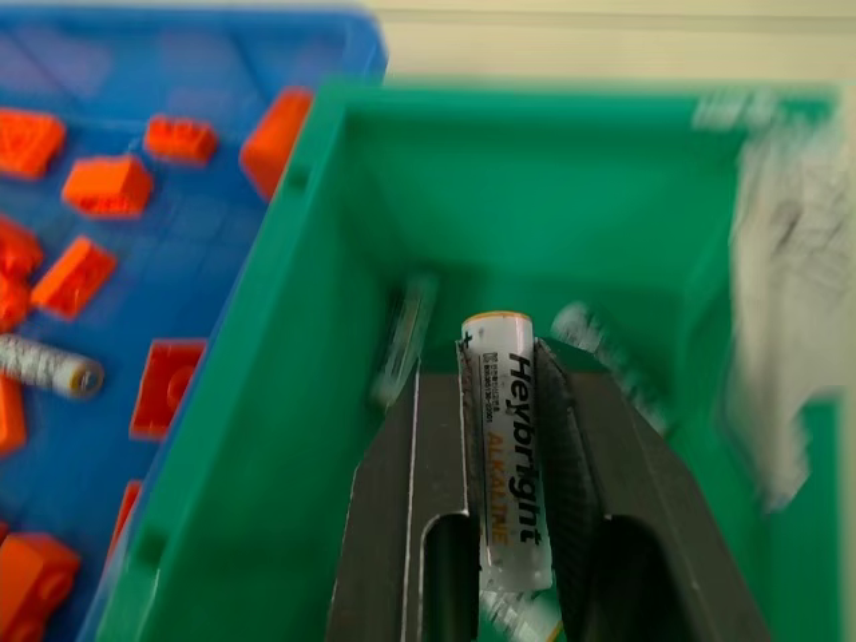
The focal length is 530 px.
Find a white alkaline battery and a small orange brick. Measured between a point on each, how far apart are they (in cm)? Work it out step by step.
White alkaline battery: pixel (498, 337), depth ≈ 9.3 cm
Small orange brick: pixel (174, 139), depth ≈ 24.0 cm
Difference across the image ≈ 15.4 cm
Depth difference = 24.0 − 9.3 = 14.7 cm
Total distance = √(difference across the image² + depth difference²) = √(15.4² + 14.7²) = 21.3 cm
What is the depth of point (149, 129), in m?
0.245
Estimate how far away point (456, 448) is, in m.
0.064
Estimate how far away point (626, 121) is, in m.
0.120
